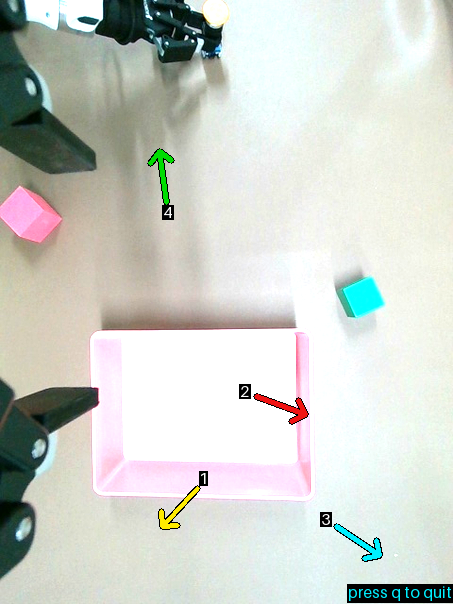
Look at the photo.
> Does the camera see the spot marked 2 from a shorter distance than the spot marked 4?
Yes
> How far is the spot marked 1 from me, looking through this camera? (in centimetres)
62
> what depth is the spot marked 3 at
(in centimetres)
59
